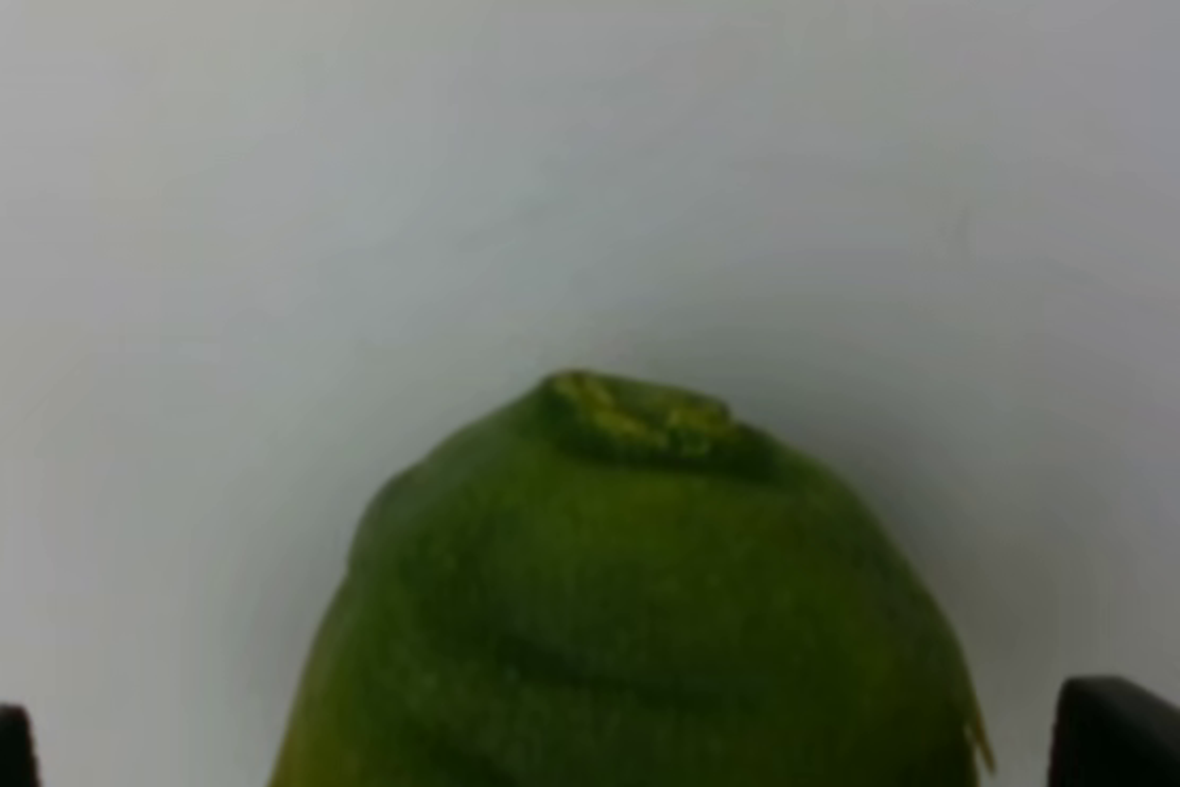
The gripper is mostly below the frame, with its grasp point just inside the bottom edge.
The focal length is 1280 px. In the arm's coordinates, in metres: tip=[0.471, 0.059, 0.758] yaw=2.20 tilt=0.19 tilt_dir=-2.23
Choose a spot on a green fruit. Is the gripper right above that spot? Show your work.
Green fruit: at (635, 684)
Going straight down, the gripper lands at: (549, 761)
Gap right in the image ≈ 0.007 m
Gap up in the image ≈ 0.016 m
Image right, in the arm's axes = (cos(yaw), sin(yaw)) = (cos(2.20), sin(2.20)) = (-0.589, 0.808)
Image up, in the arm's axes = (-sin(yaw), cos(yaw)) = (-0.808, -0.589)
Move = gap right × image right + gap up × image up = 0.007 × (-0.589, 0.808) + 0.016 × (-0.808, -0.589) = (-0.017, -0.004) m
Goal = tip + move = (0.471, 0.059) + (-0.017, -0.004) = (0.454, 0.055) m
Length of the move = √((-0.017)² + (-0.004)²) = 0.017 m
Lined up (within 0.02 m)? 0.017 < 0.02, so yes
